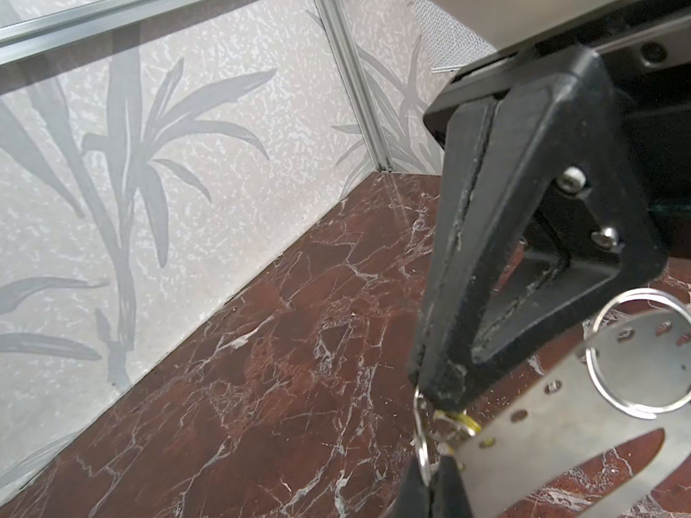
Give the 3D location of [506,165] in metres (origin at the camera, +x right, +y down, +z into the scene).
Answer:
(0.040, -0.022, 0.095)

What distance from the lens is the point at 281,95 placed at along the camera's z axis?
2.560ft

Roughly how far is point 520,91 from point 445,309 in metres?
0.056

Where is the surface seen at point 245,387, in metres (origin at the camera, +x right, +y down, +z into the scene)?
(-0.114, 0.145, 0.549)

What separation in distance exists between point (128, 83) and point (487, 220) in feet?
2.149

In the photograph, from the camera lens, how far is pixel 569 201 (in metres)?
0.100

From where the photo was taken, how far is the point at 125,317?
668mm

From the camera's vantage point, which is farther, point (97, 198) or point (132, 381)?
point (132, 381)

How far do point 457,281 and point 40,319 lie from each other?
64.3cm

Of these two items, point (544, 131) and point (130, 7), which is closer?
point (544, 131)

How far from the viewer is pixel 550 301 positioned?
11.0 cm

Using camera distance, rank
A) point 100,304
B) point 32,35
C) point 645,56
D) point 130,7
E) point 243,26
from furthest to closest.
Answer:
point 243,26 > point 100,304 > point 130,7 > point 32,35 > point 645,56

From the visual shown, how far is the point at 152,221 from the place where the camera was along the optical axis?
67.3cm

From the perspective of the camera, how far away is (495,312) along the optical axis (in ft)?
0.384

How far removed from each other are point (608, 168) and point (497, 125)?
0.100 feet

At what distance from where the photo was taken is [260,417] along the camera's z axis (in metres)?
0.499

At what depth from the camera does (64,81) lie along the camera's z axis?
586mm
